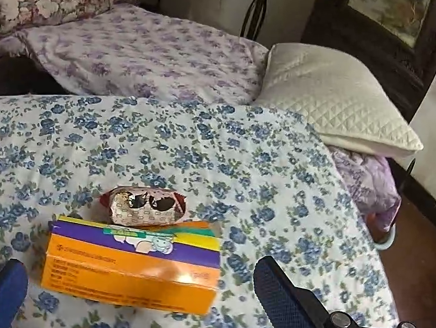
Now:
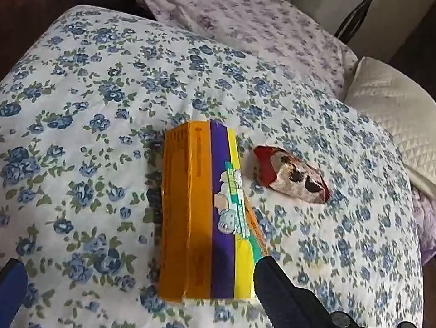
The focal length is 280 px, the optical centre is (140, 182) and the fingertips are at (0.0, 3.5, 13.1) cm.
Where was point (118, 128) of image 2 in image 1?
out of view
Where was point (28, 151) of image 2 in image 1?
out of view
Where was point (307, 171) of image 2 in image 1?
[147, 192]
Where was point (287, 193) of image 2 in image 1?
[140, 224]
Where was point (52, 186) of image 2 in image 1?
out of view
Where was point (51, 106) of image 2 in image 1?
out of view
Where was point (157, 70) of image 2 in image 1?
[8, 148]
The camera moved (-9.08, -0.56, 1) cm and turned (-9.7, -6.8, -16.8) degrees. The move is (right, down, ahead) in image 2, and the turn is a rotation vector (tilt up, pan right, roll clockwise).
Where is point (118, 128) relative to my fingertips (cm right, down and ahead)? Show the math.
In image 1: out of view, so can't triangulate
Depth by eye ≈ 19.7 cm
Right of the camera = (x − centre x) × depth / focal length = (118 − 140) × 19.7 / 280 = -1.5 cm
Down from the camera = (y − centre y) × depth / focal length = (128 − 182) × 19.7 / 280 = -3.8 cm
From the fingertips = (right, down, depth) − fingertips = (-1.5, -3.8, 19.7) − (0.0, 3.5, 13.1) = (-1.5, -7.3, 6.6) cm
Between the fingers? no
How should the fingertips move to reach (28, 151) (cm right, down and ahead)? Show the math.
In image 1: out of view, so can't triangulate
Depth by eye ≈ 17.5 cm
Right of the camera ≈ -7.5 cm
Down from the camera ≈ -2.0 cm
From the fingertips = (right, down, depth) − fingertips = (-7.5, -2.0, 17.5) − (0.0, 3.5, 13.1) = (-7.5, -5.5, 4.4) cm
Between the fingers? no
